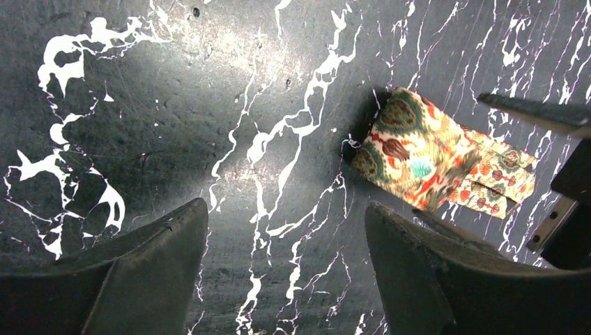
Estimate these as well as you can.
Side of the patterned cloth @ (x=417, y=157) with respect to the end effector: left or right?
right

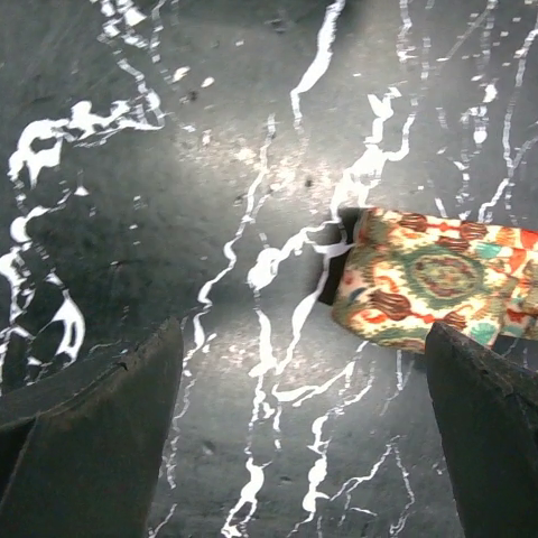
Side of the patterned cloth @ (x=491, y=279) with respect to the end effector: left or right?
right

